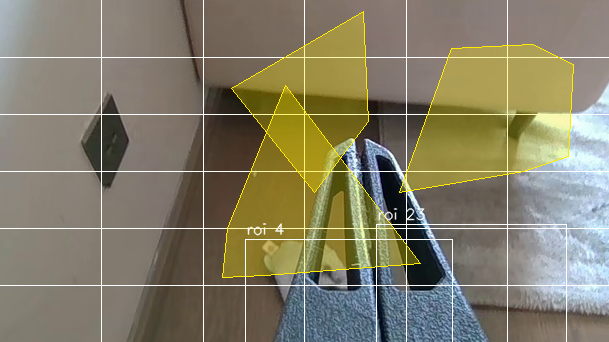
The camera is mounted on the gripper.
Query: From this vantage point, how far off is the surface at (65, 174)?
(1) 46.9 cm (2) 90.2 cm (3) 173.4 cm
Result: 1
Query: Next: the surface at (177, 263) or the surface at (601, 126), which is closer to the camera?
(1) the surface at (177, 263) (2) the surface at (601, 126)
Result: 1
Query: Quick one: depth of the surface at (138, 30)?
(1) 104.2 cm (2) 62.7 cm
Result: 2
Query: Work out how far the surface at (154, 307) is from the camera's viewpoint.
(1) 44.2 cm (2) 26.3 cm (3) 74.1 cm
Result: 3
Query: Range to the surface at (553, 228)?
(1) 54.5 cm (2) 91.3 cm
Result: 2
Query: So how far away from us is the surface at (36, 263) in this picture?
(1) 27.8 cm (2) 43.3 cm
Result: 2
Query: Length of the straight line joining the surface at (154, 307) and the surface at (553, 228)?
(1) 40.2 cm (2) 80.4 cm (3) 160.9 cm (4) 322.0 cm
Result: 2
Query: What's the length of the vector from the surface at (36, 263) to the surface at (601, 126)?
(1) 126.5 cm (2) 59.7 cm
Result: 1
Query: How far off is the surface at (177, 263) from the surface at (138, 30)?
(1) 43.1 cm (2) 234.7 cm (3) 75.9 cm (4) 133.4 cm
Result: 1
